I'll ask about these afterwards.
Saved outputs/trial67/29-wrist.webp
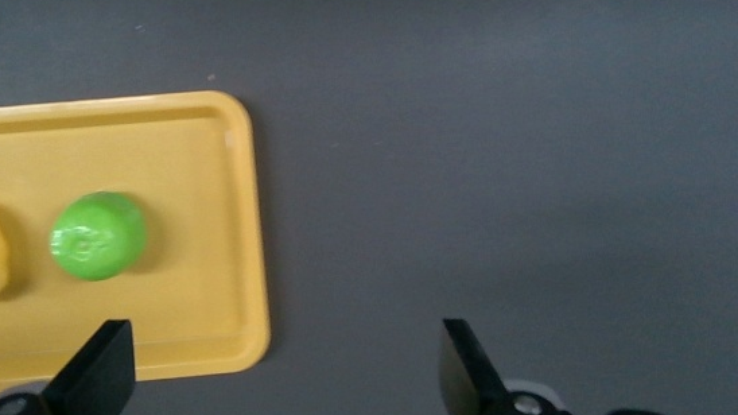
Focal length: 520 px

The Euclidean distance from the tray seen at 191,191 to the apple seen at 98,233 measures 9.7 cm.
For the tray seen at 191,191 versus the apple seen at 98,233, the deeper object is the tray.
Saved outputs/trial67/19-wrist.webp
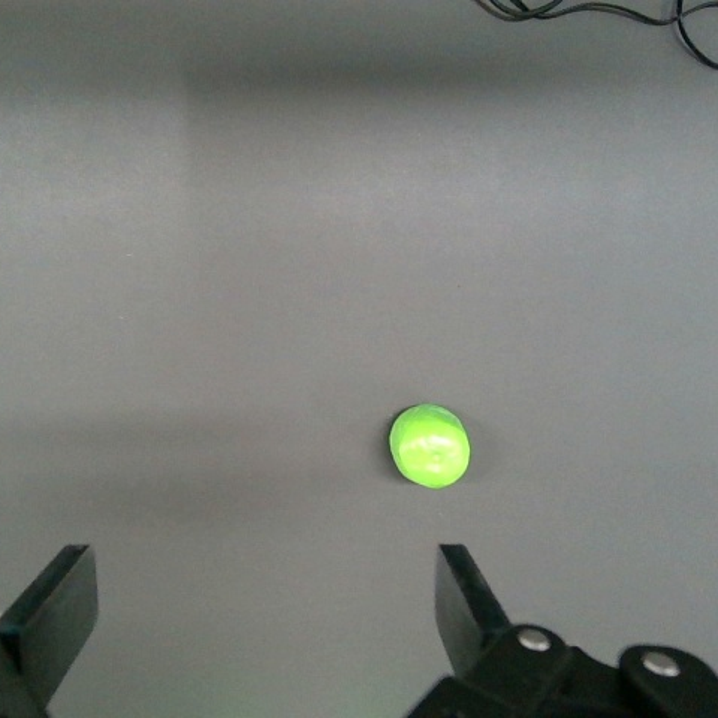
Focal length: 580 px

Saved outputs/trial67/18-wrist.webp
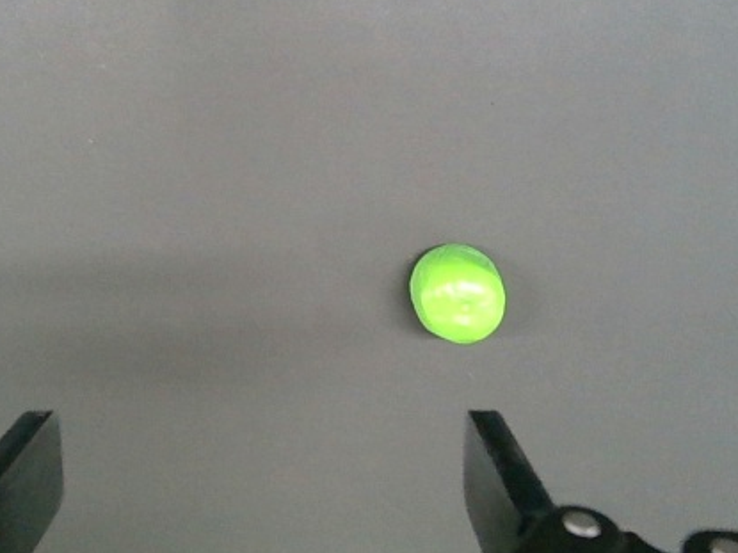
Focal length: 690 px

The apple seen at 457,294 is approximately 7.5 cm in width.
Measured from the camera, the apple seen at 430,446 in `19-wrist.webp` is 53.2 cm away.
